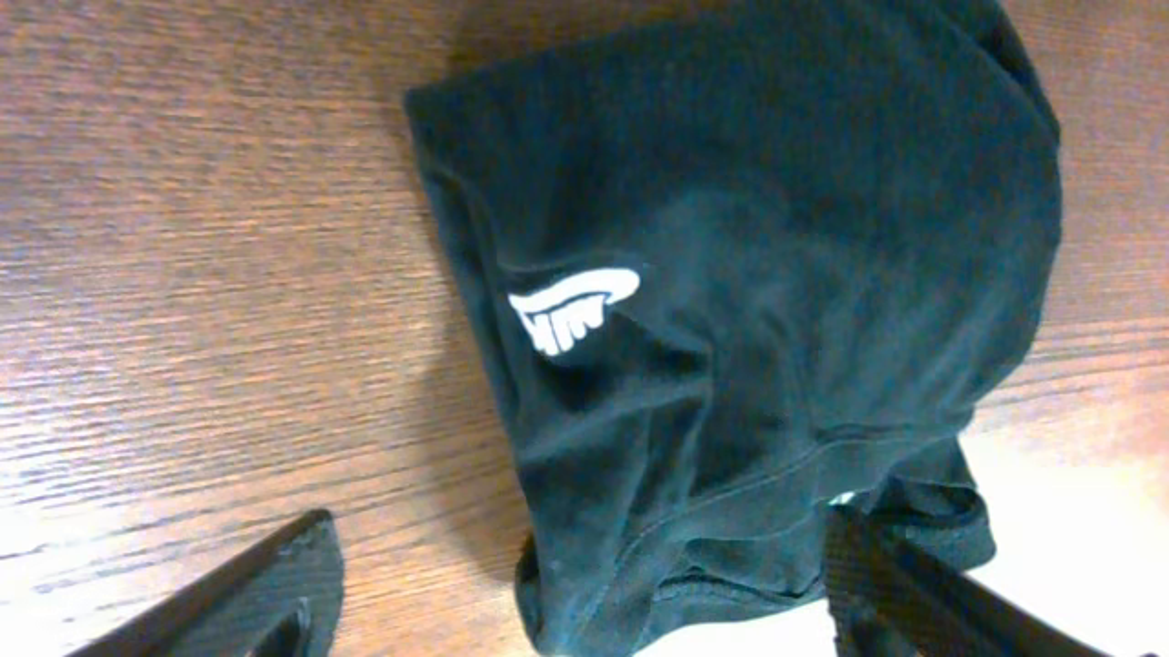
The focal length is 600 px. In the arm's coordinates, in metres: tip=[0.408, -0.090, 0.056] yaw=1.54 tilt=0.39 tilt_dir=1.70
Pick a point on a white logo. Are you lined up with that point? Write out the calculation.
White logo: at (561, 311)
Going straight down, the gripper lands at: (505, 404)
Offset right in the picture ≈ 0.010 m
Offset up in the picture ≈ 0.025 m
Picture right, in the arm's axes = (cos(yaw), sin(yaw)) = (cos(1.54), sin(1.54)) = (0.031, 1.000)
Picture up, in the arm's axes = (-sin(yaw), cos(yaw)) = (-1.000, 0.031)
Move = offset right · picture right + offset up · picture up = 0.010 · (0.031, 1.000) + 0.025 · (-1.000, 0.031) = (-0.025, 0.011) m
New position = tip + move = (0.408, -0.090) + (-0.025, 0.011) = (0.383, -0.079) m
Length of the move = √((-0.025)² + 0.011²) = 0.027 m
Lined up (within 0.02 m)? 0.027 ≥ 0.02, so no
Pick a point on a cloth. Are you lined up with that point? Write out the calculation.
Cloth: at (740, 185)
Going straight down, the gripper lands at: (505, 404)
Offset right in the picture ≈ 0.046 m
Offset up in the picture ≈ 0.049 m
Picture right, in the arm's axes = (cos(yaw), sin(yaw)) = (cos(1.54), sin(1.54)) = (0.031, 1.000)
Picture up, in the arm's axes = (-sin(yaw), cos(yaw)) = (-1.000, 0.031)
Move = offset right · picture right + offset up · picture up = 0.046 · (0.031, 1.000) + 0.049 · (-1.000, 0.031) = (-0.048, 0.048) m
New position = tip + move = (0.408, -0.090) + (-0.048, 0.048) = (0.360, -0.042) m
Length of the move = √((-0.048)² + 0.048²) = 0.068 m
Lined up (within 0.02 m)? 0.068 ≥ 0.02, so no
